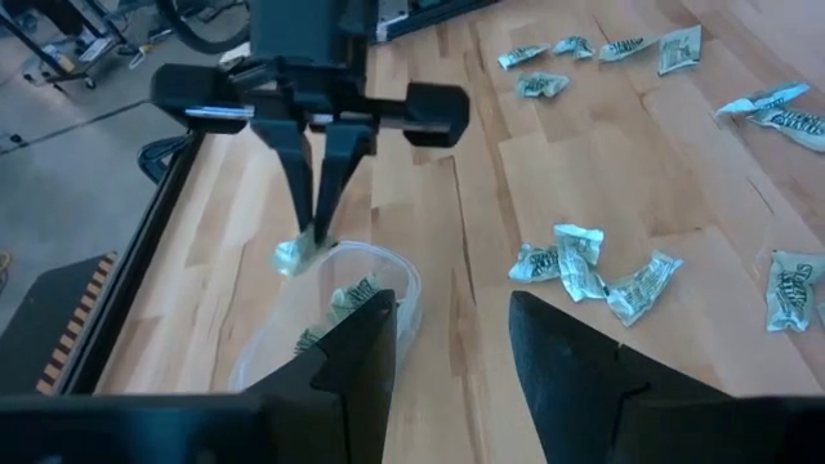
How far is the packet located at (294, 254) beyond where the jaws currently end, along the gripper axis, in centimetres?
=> About 13.2 centimetres.
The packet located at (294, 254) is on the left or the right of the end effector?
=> Easy: left.
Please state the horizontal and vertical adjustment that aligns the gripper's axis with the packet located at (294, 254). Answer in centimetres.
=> Move 8.3 centimetres to the left and 3.9 centimetres down.
